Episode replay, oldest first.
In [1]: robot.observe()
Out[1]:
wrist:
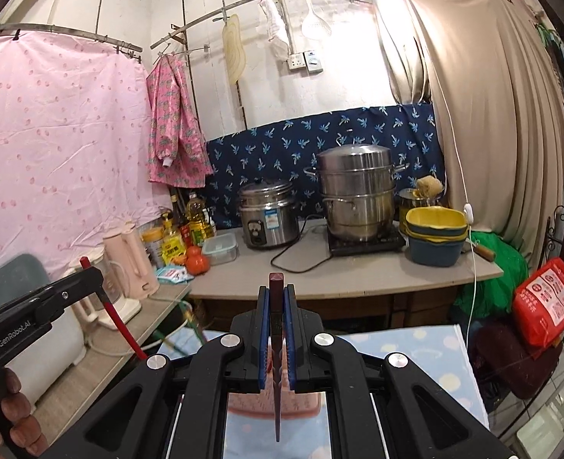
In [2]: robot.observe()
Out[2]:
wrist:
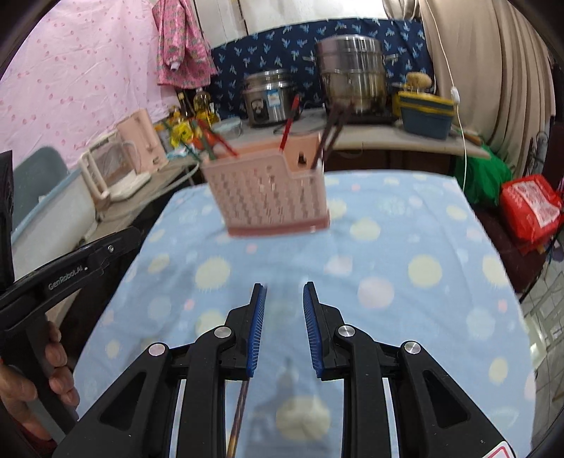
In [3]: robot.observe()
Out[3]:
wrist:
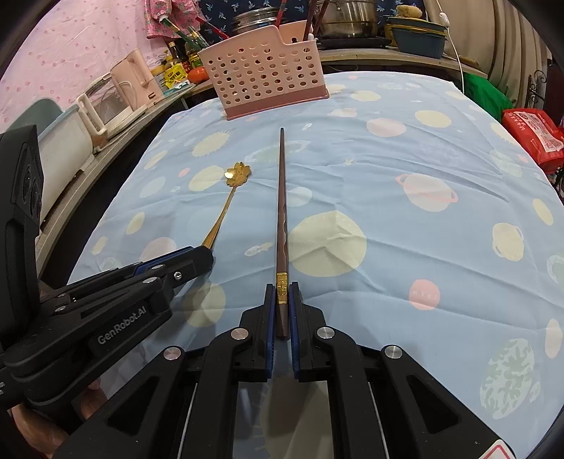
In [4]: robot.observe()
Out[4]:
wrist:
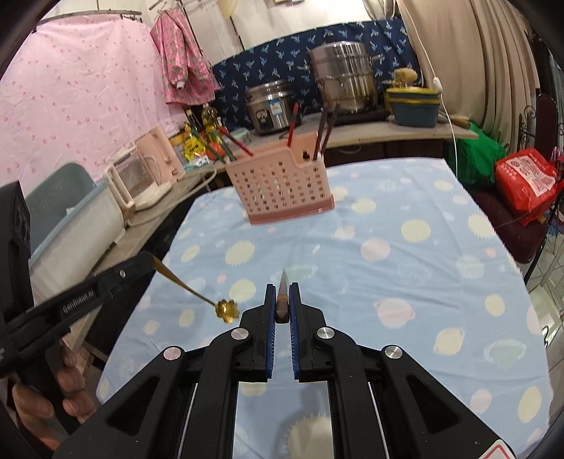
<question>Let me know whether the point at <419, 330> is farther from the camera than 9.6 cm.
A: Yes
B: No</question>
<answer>A</answer>
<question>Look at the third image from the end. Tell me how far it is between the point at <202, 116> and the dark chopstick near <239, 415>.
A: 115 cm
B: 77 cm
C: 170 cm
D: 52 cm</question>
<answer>A</answer>
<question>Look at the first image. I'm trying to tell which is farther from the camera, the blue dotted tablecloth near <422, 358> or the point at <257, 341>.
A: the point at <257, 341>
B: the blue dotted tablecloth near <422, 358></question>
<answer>B</answer>
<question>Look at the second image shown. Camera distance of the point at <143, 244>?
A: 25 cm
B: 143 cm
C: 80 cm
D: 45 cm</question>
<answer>D</answer>
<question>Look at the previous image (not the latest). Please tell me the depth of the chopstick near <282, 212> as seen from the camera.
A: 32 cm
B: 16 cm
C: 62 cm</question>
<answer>B</answer>
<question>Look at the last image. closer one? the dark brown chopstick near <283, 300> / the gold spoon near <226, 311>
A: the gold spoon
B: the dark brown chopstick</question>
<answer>B</answer>
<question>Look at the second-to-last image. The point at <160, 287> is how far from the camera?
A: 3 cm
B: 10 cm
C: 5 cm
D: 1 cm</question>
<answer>B</answer>
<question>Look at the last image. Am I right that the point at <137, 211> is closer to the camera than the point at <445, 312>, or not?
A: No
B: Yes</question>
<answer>A</answer>
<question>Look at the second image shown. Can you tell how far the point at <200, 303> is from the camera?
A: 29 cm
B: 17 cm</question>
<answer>A</answer>
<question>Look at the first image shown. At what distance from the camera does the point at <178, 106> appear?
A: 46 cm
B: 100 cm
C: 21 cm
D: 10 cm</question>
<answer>B</answer>
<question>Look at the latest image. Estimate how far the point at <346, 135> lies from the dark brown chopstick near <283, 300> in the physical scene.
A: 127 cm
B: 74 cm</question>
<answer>B</answer>
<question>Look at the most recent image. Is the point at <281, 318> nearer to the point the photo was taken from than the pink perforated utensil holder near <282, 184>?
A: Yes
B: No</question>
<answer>A</answer>
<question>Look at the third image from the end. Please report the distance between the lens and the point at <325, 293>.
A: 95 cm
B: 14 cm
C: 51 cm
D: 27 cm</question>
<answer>D</answer>
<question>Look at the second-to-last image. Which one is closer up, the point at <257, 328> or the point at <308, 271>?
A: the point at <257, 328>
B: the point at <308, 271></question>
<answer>A</answer>
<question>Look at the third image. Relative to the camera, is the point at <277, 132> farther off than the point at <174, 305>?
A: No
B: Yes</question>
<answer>B</answer>
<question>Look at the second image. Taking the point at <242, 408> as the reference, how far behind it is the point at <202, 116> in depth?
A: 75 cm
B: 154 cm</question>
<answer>A</answer>
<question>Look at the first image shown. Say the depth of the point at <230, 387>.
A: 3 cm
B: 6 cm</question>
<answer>B</answer>
